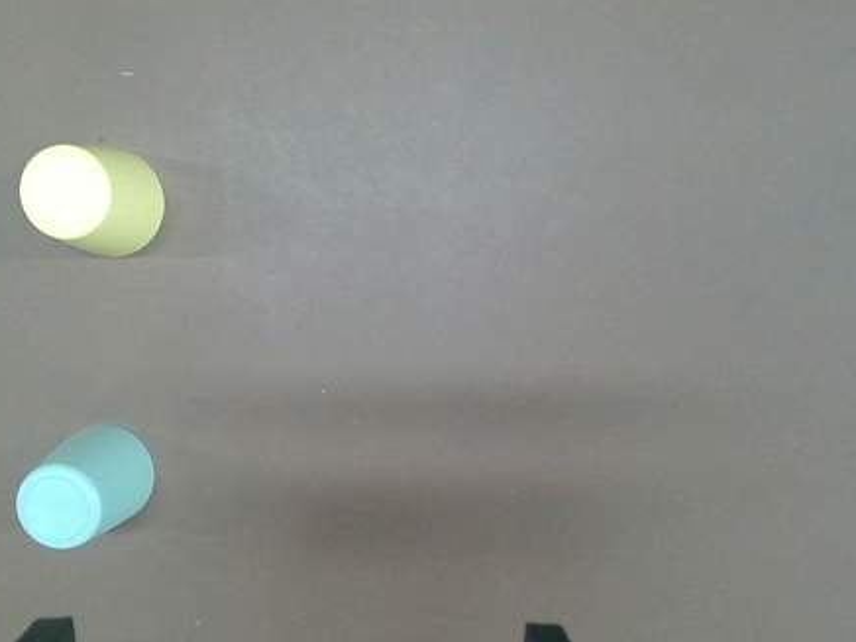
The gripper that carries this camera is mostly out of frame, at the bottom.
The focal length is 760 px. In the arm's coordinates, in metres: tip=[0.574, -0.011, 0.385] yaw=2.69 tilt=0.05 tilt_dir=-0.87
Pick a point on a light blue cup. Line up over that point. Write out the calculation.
Light blue cup: at (93, 480)
Where the gripper would land: (365, 396)
Error right in the picture: about -0.171 m
Error up in the picture: about -0.042 m
Picture right, in the arm's axes = (cos(yaw), sin(yaw)) = (cos(2.69), sin(2.69)) = (-0.900, 0.436)
Picture up, in the arm's axes = (-sin(yaw), cos(yaw)) = (-0.436, -0.900)
Move = error right * picture right + error up * picture up = -0.171 * (-0.900, 0.436) + (-0.042) * (-0.436, -0.900) = (0.172, -0.037) m
Target = tip + move = (0.574, -0.011) + (0.172, -0.037) = (0.746, -0.048) m
Distance to move = sqrt(0.172^2 + (-0.037)^2) = 0.176 m
Already lined up (within 0.02 m)? 0.176 >= 0.02, so no
